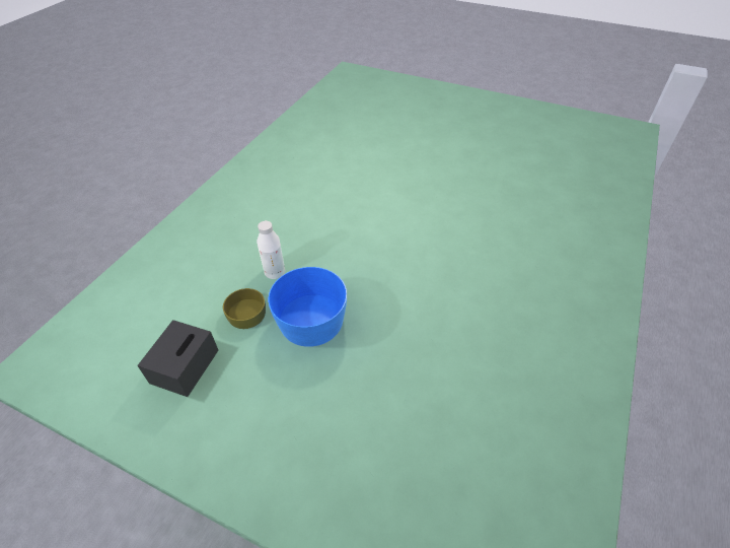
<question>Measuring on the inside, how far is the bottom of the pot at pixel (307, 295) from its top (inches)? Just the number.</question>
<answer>3.1</answer>
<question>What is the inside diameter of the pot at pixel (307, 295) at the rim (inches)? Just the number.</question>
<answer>6.2</answer>
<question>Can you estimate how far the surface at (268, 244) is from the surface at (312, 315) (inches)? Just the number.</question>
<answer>7.2</answer>
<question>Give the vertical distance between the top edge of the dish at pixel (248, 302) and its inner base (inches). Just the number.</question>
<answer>1.2</answer>
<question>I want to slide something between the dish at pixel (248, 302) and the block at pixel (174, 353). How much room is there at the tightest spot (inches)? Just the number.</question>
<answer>2.3</answer>
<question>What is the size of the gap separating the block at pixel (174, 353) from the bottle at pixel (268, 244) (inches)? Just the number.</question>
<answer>8.4</answer>
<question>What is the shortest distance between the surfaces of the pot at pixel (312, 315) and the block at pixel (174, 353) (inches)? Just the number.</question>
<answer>4.8</answer>
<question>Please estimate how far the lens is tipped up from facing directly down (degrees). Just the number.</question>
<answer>43</answer>
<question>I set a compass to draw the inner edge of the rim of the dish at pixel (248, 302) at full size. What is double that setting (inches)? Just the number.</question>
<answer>3.3</answer>
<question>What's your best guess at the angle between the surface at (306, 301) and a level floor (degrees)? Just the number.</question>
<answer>1</answer>
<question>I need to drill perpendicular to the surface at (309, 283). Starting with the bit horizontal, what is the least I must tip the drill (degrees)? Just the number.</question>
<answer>9</answer>
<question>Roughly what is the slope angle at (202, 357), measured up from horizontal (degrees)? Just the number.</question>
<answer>90</answer>
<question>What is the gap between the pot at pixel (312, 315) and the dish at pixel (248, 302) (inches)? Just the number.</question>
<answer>1.0</answer>
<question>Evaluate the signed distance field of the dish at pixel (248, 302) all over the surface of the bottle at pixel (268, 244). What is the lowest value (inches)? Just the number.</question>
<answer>2.6</answer>
